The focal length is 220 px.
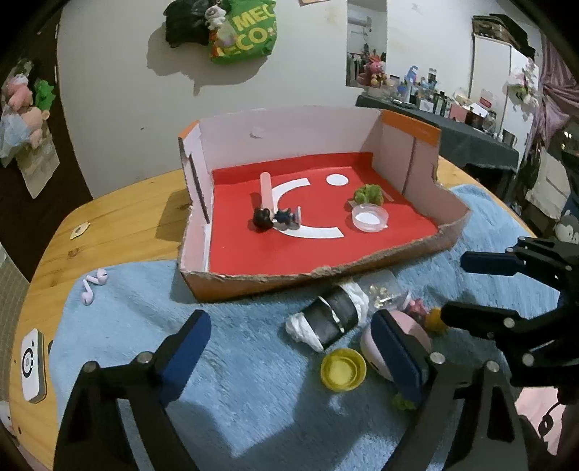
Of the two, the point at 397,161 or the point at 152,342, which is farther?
the point at 397,161

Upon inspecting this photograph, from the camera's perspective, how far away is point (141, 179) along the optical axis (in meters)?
1.104

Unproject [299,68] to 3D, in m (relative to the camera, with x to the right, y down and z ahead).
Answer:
(0.050, -1.018, 0.922)

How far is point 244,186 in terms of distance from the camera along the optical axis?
0.303m

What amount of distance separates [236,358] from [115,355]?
0.114 metres

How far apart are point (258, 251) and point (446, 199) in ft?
0.722

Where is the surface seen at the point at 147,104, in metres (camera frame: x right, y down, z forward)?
(-0.773, -0.801, 0.818)

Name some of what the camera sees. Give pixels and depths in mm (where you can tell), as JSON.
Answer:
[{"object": "blue towel", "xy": [235, 362], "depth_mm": 138}, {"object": "yellow cap", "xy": [343, 370], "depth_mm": 128}, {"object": "pink stick", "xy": [267, 190], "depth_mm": 247}, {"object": "small dark-haired figurine", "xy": [277, 217], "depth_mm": 229}, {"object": "clear round lid", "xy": [370, 219]}, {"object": "cardboard box", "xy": [326, 277], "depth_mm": 157}]

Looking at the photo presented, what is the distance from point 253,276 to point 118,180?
1.472 m

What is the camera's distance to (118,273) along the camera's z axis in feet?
0.641

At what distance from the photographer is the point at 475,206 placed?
0.279m

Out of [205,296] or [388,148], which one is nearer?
[205,296]

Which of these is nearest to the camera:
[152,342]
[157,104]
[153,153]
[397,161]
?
[152,342]

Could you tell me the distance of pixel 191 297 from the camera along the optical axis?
176 millimetres

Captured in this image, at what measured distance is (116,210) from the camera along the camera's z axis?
1.010 feet

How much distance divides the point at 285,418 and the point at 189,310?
113mm

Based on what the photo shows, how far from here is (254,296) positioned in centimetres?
17.0

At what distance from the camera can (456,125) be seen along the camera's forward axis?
82.3 centimetres
